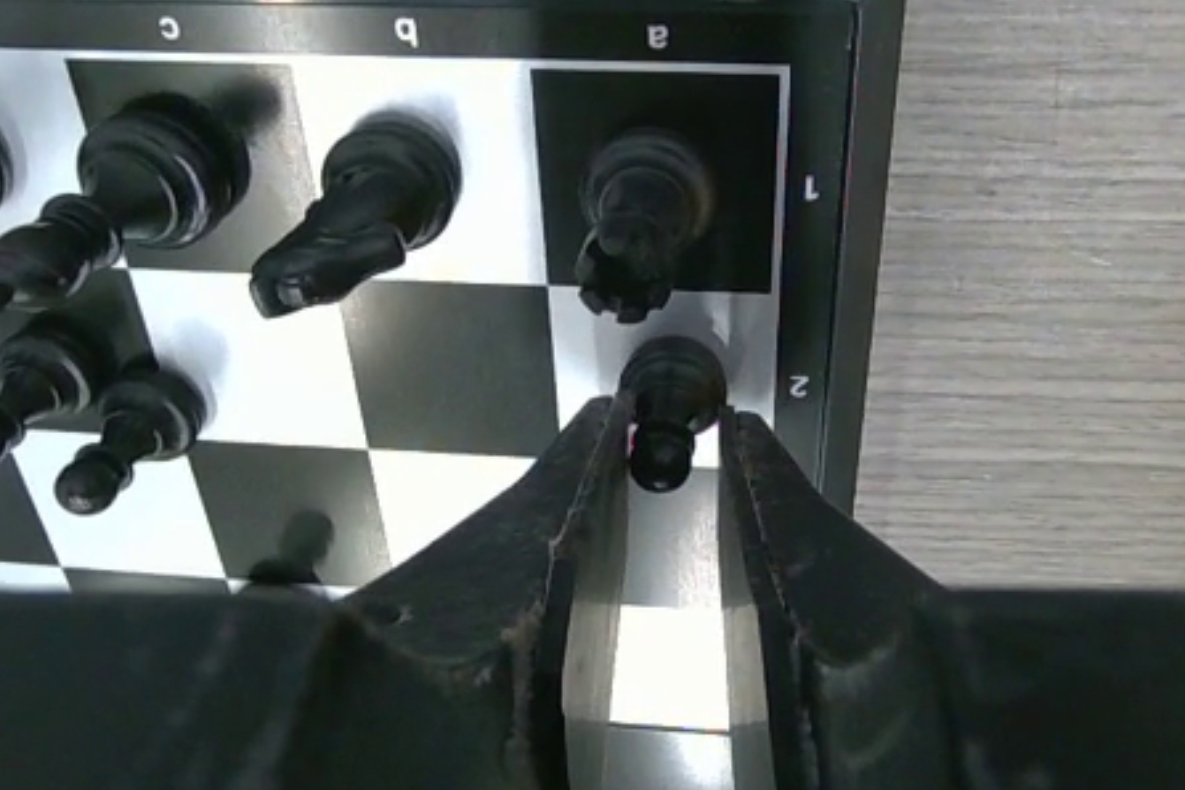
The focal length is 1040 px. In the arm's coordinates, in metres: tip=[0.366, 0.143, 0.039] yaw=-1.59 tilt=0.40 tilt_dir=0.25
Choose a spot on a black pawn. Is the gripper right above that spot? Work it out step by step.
Black pawn: pixel (674, 383)
Going straight down, the gripper lands at: (668, 431)
Offset right in the image ~ 0.000 m
Offset up in the image ~ 0.007 m
Image right, in the arm's axes = (cos(yaw), sin(yaw)) = (cos(-1.59), sin(-1.59)) = (-0.019, -1.000)
Image up, in the arm's axes = (-sin(yaw), cos(yaw)) = (1.000, -0.019)
Move = offset right * image right + offset up * image up = 0.000 * (-0.019, -1.000) + 0.007 * (1.000, -0.019) = (0.007, 0.000) m
New position = tip + move = (0.366, 0.143) + (0.007, 0.000) = (0.373, 0.143) m
Length of the move = sqrt(0.007**2 + 0.000**2) = 0.007 m
Lined up (within 0.02 m)? 0.007 < 0.02, so yes
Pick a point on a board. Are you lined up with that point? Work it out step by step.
Board: pixel (876, 202)
Going straight down, the gripper lands at: (668, 431)
Offset right in the image ~ 0.026 m
Offset up in the image ~ 0.034 m
Image right, in the arm's axes = (cos(yaw), sin(yaw)) = (cos(-1.59), sin(-1.59)) = (-0.019, -1.000)
Image up, in the arm's axes = (-sin(yaw), cos(yaw)) = (1.000, -0.019)
Move = offset right * image right + offset up * image up = 0.026 * (-0.019, -1.000) + 0.034 * (1.000, -0.019) = (0.034, -0.027) m
New position = tip + move = (0.366, 0.143) + (0.034, -0.027) = (0.400, 0.116) m
Length of the move = sqrt(0.034**2 + (-0.027)**2) = 0.043 m
Lined up (within 0.02 m)? 0.043 >= 0.02, so no
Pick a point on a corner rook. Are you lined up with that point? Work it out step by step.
Corner rook: pixel (648, 189)
Going straight down, the gripper lands at: (668, 431)
Offset right in the image ~ -0.002 m
Offset up in the image ~ 0.039 m
Image right, in the arm's axes = (cos(yaw), sin(yaw)) = (cos(-1.59), sin(-1.59)) = (-0.019, -1.000)
Image up, in the arm's axes = (-sin(yaw), cos(yaw)) = (1.000, -0.019)
Move = offset right * image right + offset up * image up = -0.002 * (-0.019, -1.000) + 0.039 * (1.000, -0.019) = (0.039, 0.001) m
New position = tip + move = (0.366, 0.143) + (0.039, 0.001) = (0.405, 0.144) m
Length of the move = sqrt(0.039**2 + 0.001**2) = 0.039 m
Lined up (within 0.02 m)? 0.039 >= 0.02, so no
